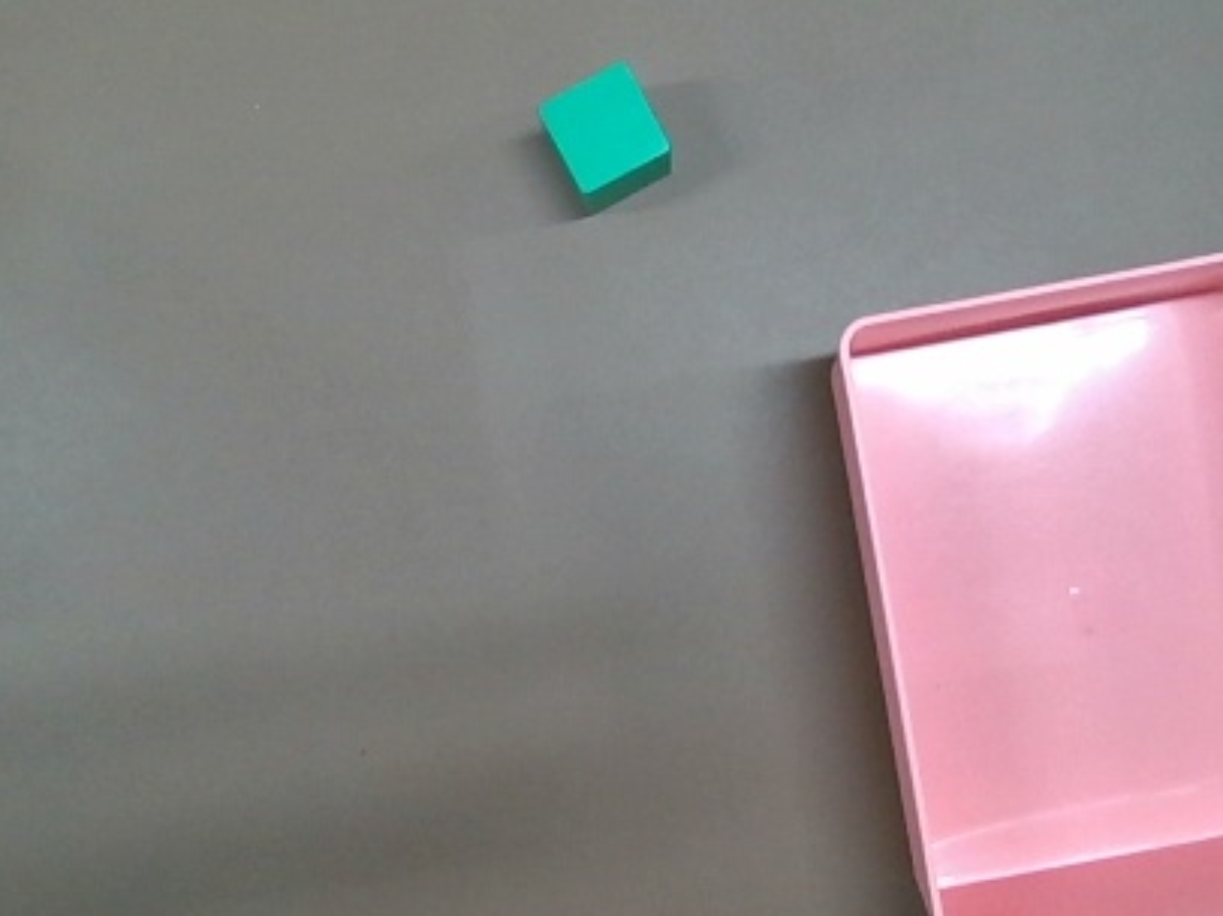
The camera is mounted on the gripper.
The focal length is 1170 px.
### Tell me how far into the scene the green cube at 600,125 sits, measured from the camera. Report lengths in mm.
563 millimeters

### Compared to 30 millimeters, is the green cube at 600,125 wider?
yes

